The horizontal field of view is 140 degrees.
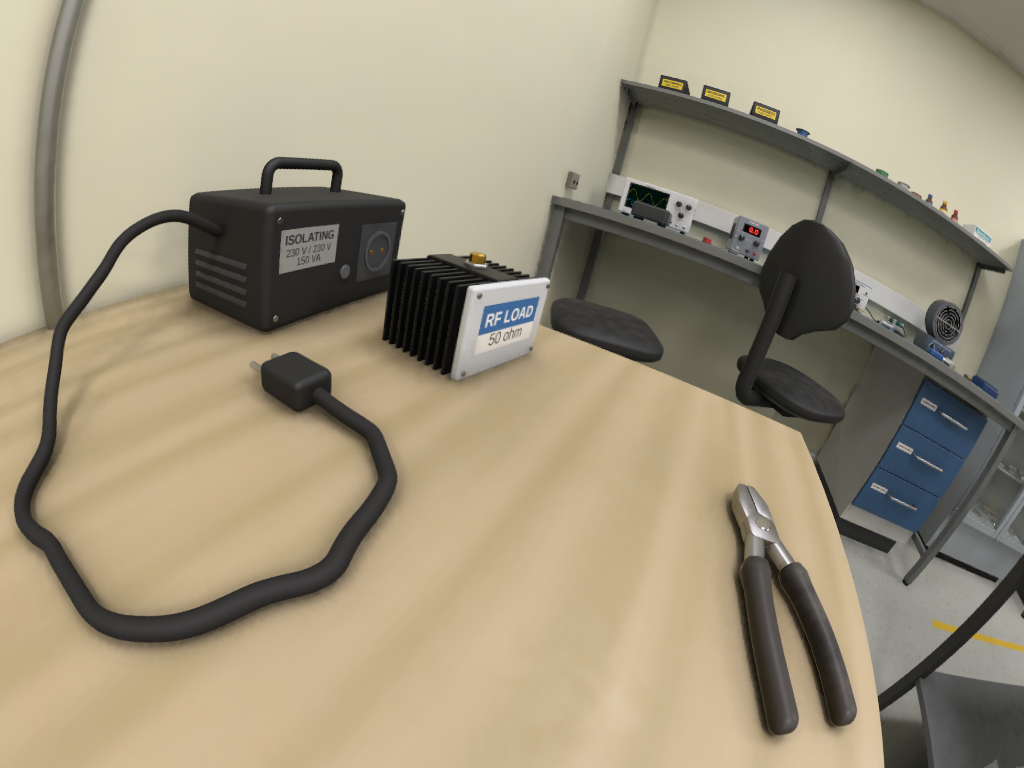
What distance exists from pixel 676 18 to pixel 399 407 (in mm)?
2358

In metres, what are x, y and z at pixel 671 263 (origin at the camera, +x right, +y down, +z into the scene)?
(0.790, -0.597, 1.918)

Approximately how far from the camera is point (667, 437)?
1.032ft

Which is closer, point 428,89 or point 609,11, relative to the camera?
point 428,89

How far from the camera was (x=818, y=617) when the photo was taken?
0.496 feet

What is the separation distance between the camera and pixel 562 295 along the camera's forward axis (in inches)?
75.18

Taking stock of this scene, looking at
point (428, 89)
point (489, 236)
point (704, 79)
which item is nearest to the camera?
point (428, 89)

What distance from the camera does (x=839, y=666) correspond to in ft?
0.403

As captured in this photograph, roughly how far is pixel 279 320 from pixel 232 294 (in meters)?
0.053

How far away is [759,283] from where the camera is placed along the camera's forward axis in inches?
42.28

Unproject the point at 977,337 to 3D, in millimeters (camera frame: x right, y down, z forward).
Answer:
(2502, -250, 1231)

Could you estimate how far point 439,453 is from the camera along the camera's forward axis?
0.236 metres

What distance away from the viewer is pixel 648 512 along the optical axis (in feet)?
0.751

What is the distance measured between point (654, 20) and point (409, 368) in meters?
2.302

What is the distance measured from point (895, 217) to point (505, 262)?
1.947 meters

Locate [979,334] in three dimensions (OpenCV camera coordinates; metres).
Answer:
(2.512, -0.266, 1.220)

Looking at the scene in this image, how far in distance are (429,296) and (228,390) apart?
0.528 ft

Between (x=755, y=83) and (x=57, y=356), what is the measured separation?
238.9 centimetres

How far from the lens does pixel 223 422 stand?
8.07 inches

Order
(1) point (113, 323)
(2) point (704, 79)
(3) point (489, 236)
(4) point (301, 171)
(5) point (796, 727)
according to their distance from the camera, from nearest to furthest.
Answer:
(5) point (796, 727)
(1) point (113, 323)
(4) point (301, 171)
(3) point (489, 236)
(2) point (704, 79)

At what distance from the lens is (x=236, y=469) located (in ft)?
0.586

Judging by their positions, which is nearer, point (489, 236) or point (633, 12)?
point (489, 236)

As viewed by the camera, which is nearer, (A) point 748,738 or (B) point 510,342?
(A) point 748,738
